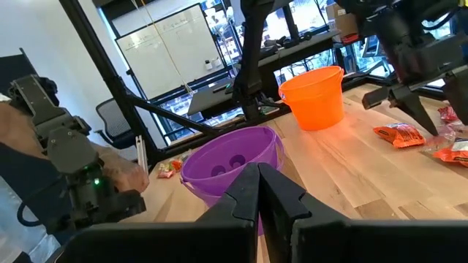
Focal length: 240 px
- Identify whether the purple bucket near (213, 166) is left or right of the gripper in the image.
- Left.
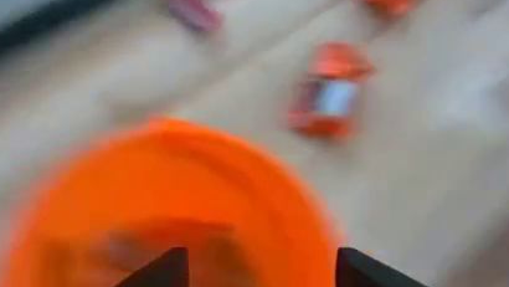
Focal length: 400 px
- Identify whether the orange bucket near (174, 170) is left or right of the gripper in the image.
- Left.
